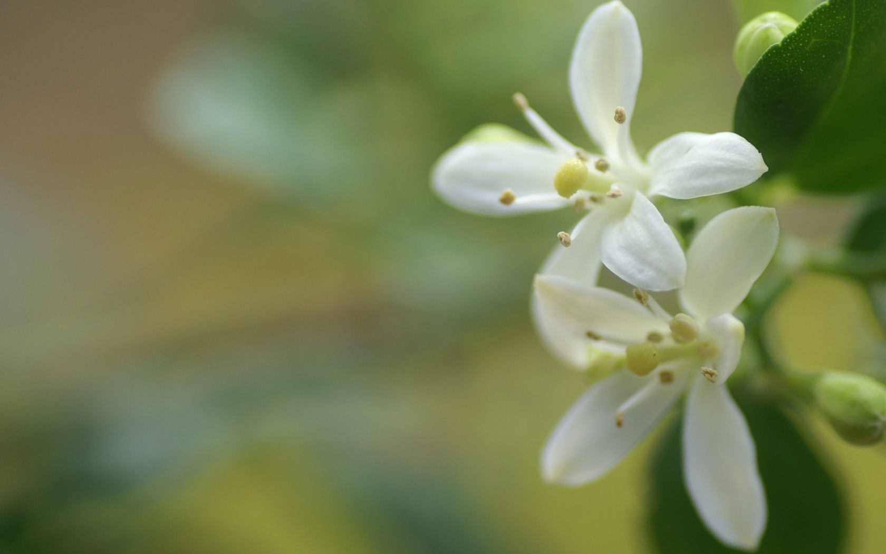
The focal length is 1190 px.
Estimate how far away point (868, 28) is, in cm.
8.3
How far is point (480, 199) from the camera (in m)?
0.094
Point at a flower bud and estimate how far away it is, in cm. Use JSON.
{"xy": [760, 38], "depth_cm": 8.4}
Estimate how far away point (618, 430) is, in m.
0.089
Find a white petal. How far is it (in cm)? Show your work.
Location: (722, 466)
Edges: (699, 376), (741, 548)
Apparent span = sqrt((741 - 699)**2 + (548 - 376)**2) = 177 px
True span ~ 1.3 cm
Depth = focal length * true span / apparent span = 1190 * 1.3 / 177 = 8.7 cm
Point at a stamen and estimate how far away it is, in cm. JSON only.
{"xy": [542, 126], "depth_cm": 9.4}
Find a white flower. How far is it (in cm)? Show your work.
Location: (668, 374)
Edges: (703, 520), (711, 220)
Apparent span = sqrt((711 - 703)**2 + (520 - 220)**2) = 300 px
True span ~ 2.2 cm
Depth = focal length * true span / apparent span = 1190 * 2.2 / 300 = 8.7 cm
